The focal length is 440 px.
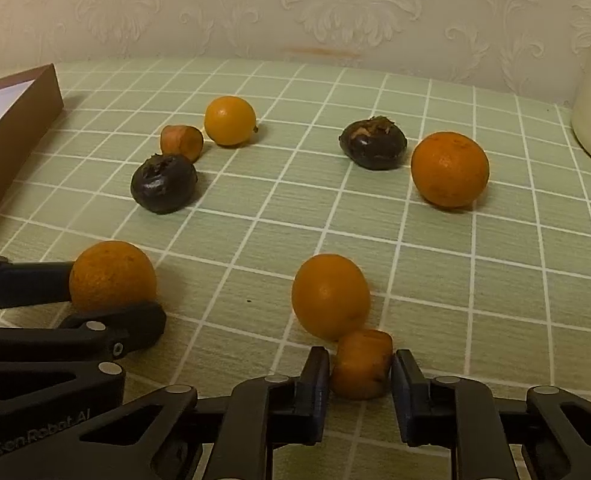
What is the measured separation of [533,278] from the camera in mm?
198

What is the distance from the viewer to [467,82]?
375mm

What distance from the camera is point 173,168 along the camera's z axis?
0.244 metres

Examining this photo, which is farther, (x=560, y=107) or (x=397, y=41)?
(x=397, y=41)

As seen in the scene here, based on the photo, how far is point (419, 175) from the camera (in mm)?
232

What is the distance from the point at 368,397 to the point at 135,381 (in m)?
0.096

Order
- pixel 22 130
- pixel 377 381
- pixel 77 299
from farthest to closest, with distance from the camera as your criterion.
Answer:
pixel 22 130 → pixel 77 299 → pixel 377 381

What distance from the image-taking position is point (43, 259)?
0.753 ft

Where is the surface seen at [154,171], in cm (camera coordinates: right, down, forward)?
(-7.9, -3.8, 24.3)

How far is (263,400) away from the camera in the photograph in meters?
0.087

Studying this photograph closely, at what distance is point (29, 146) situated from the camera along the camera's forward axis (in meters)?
0.316

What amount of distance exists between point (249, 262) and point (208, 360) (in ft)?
0.184

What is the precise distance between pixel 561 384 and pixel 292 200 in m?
0.167

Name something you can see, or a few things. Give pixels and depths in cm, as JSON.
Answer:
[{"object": "small orange fruit chunk", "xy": [362, 361], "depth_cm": 14.0}, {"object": "tangerine", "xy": [448, 168], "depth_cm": 21.8}, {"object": "brown box", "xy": [0, 137], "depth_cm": 27.1}, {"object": "smooth orange fruit", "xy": [329, 296], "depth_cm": 17.0}]

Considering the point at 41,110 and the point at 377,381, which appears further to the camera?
the point at 41,110

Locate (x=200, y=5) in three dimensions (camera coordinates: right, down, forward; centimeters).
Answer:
(-10.3, -23.5, 40.5)

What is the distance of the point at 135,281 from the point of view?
180 mm

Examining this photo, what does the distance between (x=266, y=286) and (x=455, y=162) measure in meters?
0.113
